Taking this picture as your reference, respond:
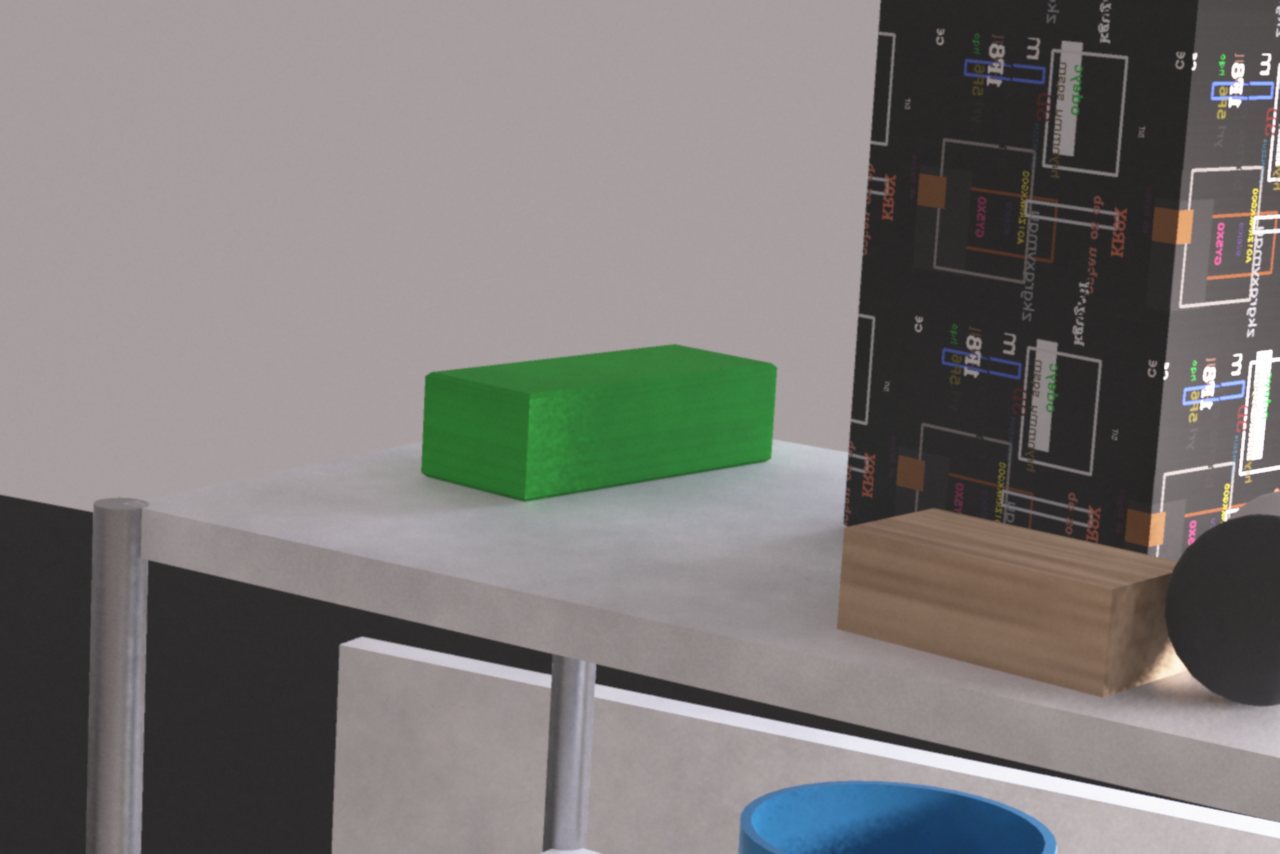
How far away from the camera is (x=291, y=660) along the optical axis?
17.996 feet

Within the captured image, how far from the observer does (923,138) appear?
76.8 centimetres

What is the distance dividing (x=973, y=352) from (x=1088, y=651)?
0.140m

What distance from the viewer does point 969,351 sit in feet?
2.502

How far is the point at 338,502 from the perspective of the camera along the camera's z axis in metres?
0.795

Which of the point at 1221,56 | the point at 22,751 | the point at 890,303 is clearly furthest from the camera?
the point at 22,751

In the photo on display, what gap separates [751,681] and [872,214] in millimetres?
166

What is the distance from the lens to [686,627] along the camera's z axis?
0.681 meters

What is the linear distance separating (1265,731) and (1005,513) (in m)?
0.150

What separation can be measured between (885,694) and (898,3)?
0.211m

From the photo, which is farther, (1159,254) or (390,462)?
(390,462)

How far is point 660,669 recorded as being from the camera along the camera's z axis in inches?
27.03

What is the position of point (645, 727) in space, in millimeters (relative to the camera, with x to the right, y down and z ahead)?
(3, 143, 1356)

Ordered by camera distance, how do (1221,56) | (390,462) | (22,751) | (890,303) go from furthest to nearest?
(22,751)
(390,462)
(890,303)
(1221,56)

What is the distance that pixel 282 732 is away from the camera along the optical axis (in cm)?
502.2

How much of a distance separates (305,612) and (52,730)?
0.963 meters

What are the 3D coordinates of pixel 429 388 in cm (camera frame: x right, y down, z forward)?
(-6.1, -1.1, 83.0)

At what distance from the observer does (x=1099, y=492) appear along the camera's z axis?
0.736 metres

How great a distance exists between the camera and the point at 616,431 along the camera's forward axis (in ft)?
2.728

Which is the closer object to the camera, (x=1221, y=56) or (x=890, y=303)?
(x=1221, y=56)

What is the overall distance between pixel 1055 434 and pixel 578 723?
284 millimetres

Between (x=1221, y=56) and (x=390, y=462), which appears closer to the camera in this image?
(x=1221, y=56)

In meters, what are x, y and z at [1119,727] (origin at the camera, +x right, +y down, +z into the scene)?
(0.104, 0.065, 0.621)
